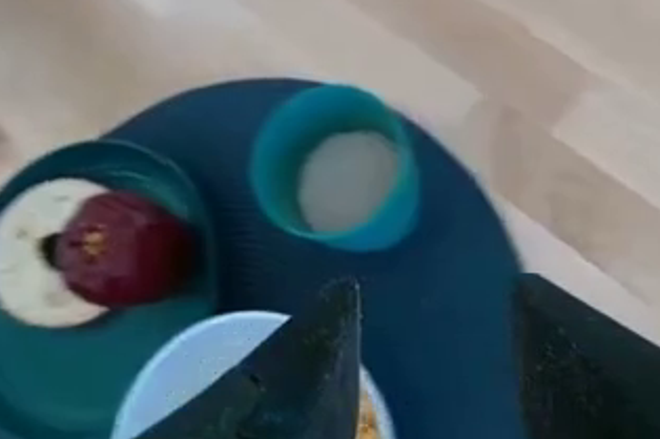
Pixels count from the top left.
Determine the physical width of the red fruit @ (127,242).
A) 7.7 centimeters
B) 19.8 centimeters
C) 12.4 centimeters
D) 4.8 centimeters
A
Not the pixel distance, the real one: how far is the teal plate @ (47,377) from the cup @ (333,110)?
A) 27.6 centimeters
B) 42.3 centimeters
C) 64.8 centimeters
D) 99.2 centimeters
A
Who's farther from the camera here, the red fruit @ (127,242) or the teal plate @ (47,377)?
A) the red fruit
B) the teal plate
B
